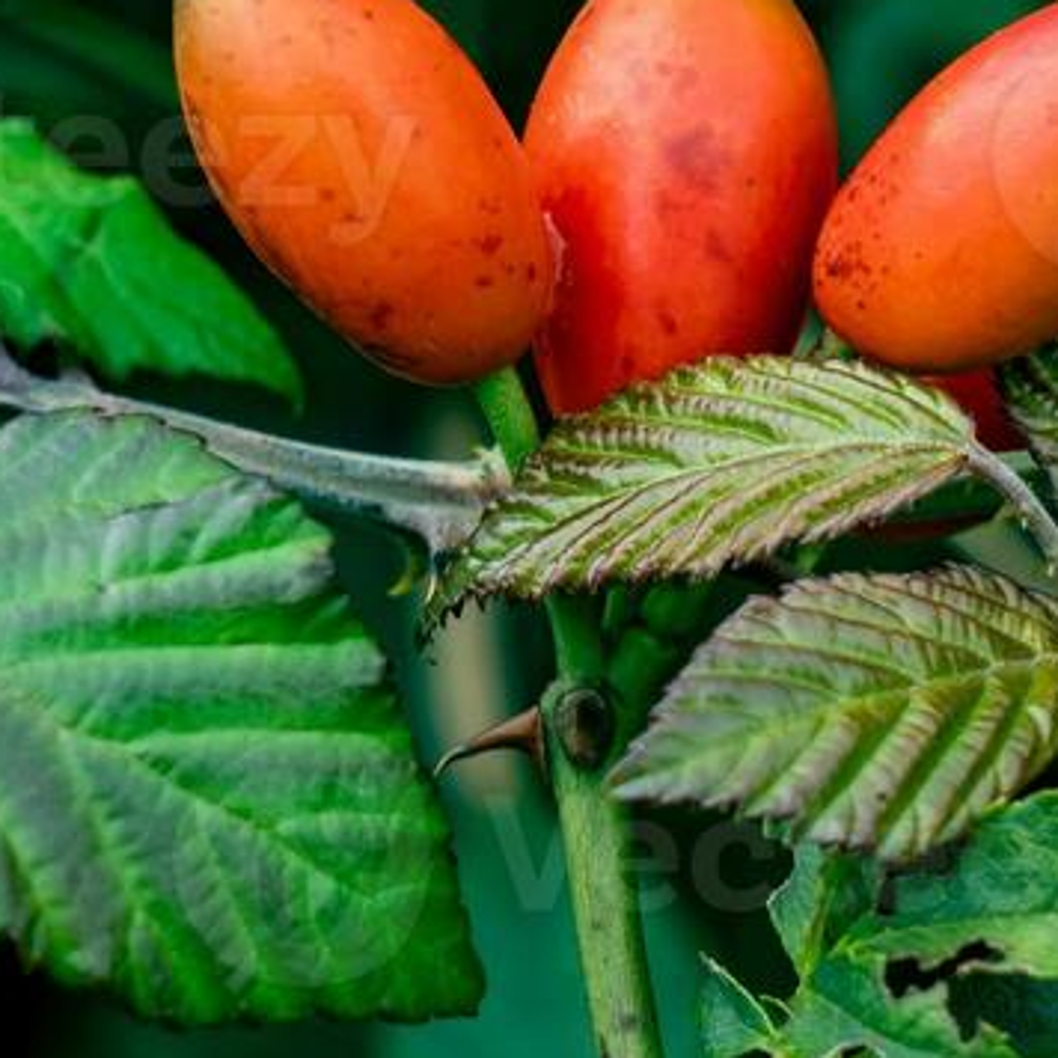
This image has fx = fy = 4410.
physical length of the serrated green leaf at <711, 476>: 0.021 m
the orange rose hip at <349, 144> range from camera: 0.179 m
